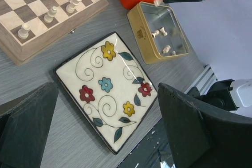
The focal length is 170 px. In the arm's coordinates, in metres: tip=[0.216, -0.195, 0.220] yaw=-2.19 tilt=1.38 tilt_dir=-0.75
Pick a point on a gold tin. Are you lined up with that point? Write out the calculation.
Gold tin: at (137, 28)
Going straight down, the gripper lands at: (43, 118)
Offset right in the image ≈ 0.226 m
Offset up in the image ≈ 0.278 m
Image right, in the arm's axes = (cos(yaw), sin(yaw)) = (cos(-2.19), sin(-2.19)) = (-0.580, -0.814)
Image up, in the arm's axes = (-sin(yaw), cos(yaw)) = (0.814, -0.580)
Move = offset right × image right + offset up × image up = 0.226 × (-0.580, -0.814) + 0.278 × (0.814, -0.580) = (0.095, -0.345) m
Goal = tip + move = (0.216, -0.195) + (0.095, -0.345) = (0.311, -0.540) m
Length of the move = √(0.095² + (-0.345)²) = 0.358 m
Lined up (within 0.02 m)? 0.358 ≥ 0.02, so no
